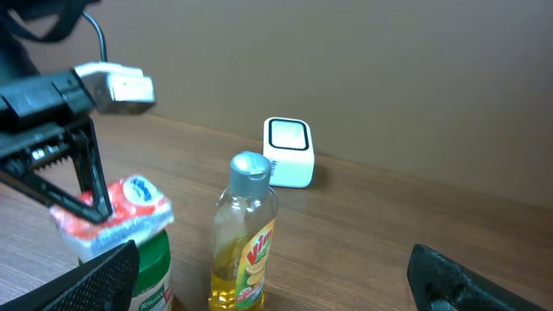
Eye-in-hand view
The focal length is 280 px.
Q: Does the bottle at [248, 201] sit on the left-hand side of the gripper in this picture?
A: yes
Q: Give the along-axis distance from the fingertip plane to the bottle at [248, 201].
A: 0.104 m in the pointing direction.
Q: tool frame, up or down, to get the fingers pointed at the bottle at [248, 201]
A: The gripper should go down.
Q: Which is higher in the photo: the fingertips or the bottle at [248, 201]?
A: The bottle at [248, 201] is higher in the photo.
